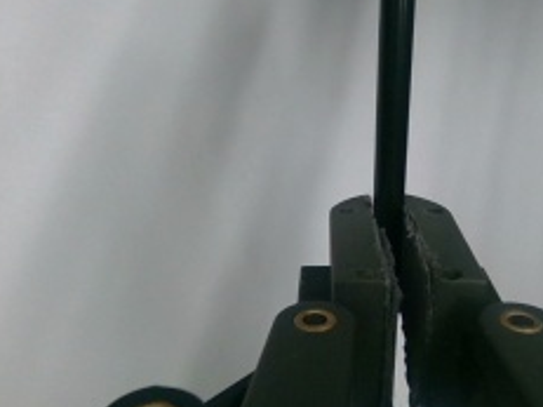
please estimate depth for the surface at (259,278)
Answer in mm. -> roughly 186 mm
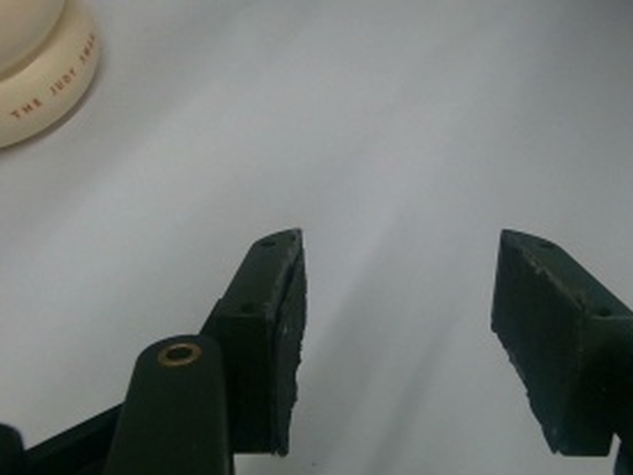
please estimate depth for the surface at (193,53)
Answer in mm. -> roughly 251 mm
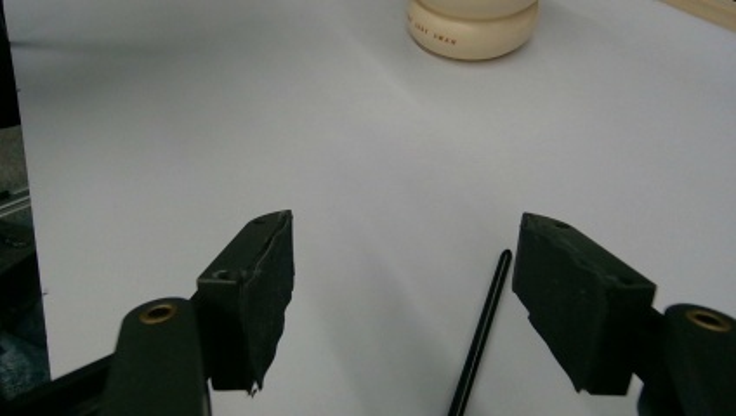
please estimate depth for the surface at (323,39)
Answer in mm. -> roughly 320 mm
